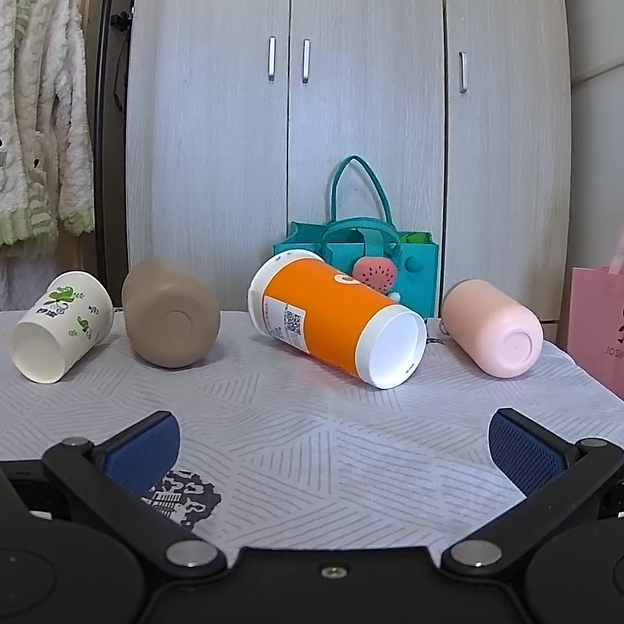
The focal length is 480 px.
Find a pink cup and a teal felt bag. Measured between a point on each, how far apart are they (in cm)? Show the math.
Pink cup: pixel (500, 334), depth: about 34.5 cm
Teal felt bag: pixel (338, 241), depth: about 90.3 cm
Gap across the image: about 18.3 cm
Depth gap = 90.3 - 34.5 = 55.8 cm
Distance = sqrt(gap across the image^2 + depth gap^2) = sqrt(18.3^2 + 55.8^2) = 58.7 cm
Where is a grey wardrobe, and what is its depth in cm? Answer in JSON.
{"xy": [306, 28], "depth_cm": 91.4}
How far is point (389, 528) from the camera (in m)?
0.192
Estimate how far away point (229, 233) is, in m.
1.003
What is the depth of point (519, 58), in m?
0.987
